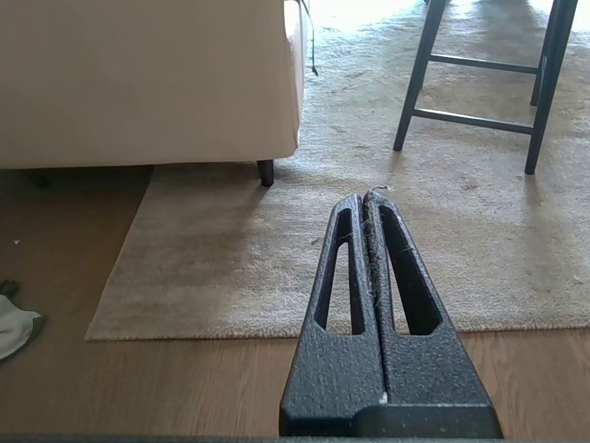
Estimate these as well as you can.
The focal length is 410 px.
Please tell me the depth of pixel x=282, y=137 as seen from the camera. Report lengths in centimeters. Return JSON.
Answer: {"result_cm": 92.9}
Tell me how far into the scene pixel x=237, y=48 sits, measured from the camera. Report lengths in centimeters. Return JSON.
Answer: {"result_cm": 78.3}
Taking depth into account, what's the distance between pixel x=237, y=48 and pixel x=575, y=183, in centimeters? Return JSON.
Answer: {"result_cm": 91.7}
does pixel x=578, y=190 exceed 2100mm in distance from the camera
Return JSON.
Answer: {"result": false}
